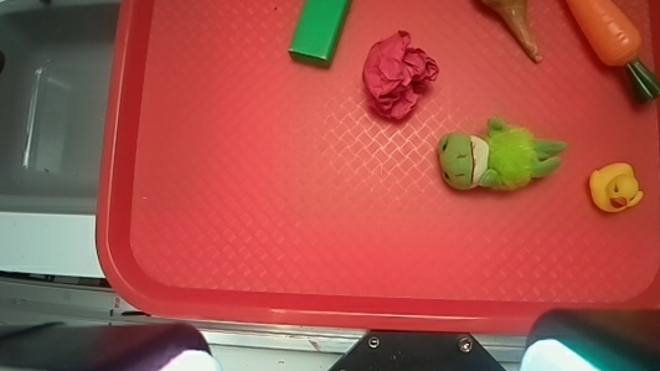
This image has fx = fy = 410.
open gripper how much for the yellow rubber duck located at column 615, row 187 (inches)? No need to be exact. Roughly 1 in.
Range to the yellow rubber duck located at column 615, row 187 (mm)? Roughly 254 mm.
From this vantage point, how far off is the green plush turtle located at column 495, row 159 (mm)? Roughly 251 mm.
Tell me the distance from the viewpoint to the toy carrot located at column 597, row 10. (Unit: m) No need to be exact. Roughly 0.27 m.
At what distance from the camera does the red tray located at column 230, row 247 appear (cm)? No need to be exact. Roughly 28 cm.
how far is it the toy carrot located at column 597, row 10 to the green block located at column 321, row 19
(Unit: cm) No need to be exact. Roughly 19 cm.
